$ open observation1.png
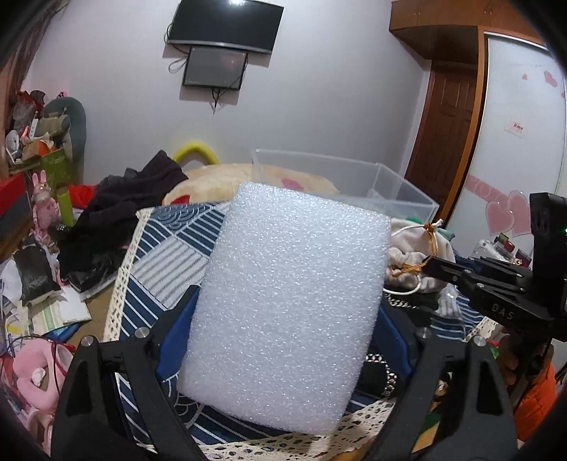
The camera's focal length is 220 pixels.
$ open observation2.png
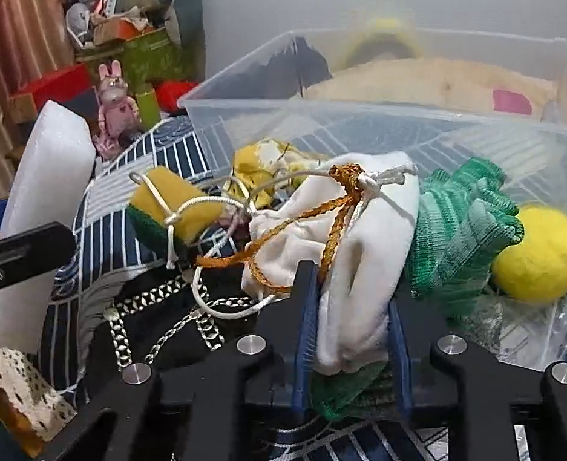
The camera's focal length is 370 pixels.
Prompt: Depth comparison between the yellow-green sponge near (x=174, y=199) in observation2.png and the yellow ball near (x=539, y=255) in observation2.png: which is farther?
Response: Probably the yellow-green sponge.

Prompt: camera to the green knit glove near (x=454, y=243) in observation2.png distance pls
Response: 9.8 centimeters, roughly.

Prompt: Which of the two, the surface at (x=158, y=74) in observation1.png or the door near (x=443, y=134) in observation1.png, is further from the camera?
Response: The door near (x=443, y=134) in observation1.png is the farther one.

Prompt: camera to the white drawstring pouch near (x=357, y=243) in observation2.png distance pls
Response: Its depth is about 10.3 centimeters.

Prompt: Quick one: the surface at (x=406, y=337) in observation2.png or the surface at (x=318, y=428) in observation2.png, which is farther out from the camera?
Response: The more distant is the surface at (x=318, y=428) in observation2.png.

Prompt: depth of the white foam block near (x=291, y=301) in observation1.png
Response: Depth: 8.0 centimeters.

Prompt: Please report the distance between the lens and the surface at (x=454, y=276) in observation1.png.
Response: It's roughly 13.5 centimeters from the lens.

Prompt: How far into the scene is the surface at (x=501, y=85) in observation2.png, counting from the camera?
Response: I'd estimate 24.9 centimeters.

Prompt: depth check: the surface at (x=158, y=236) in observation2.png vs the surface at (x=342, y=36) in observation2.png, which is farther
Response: The surface at (x=342, y=36) in observation2.png.

